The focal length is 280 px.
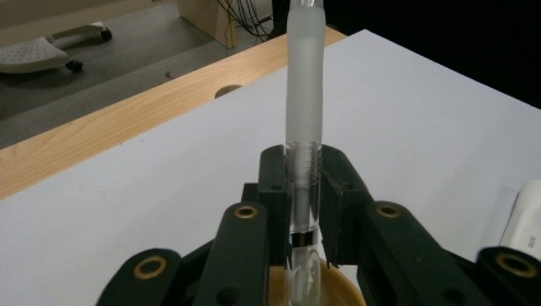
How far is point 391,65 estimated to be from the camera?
381 mm

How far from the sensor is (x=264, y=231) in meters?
0.065

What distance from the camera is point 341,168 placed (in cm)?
8.8

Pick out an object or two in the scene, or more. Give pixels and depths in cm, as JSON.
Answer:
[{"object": "frosted pen", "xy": [305, 96], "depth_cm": 8.6}]

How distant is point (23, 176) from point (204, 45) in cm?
151.9

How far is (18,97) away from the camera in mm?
1294

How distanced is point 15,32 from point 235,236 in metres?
1.340

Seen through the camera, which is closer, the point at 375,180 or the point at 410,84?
the point at 375,180

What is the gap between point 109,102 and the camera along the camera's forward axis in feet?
4.232

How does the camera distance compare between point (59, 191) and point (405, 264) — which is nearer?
point (405, 264)

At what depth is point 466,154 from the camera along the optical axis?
278 mm

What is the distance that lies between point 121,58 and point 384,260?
70.28 inches

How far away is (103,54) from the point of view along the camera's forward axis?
154.8 cm

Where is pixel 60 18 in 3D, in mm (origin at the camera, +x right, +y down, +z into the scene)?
(-783, -502, 1023)

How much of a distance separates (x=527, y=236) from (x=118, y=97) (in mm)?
1476

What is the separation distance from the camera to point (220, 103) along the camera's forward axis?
0.323 meters

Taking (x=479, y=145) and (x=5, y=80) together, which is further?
(x=5, y=80)

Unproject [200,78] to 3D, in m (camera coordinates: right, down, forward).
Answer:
(-0.099, -0.106, 0.391)
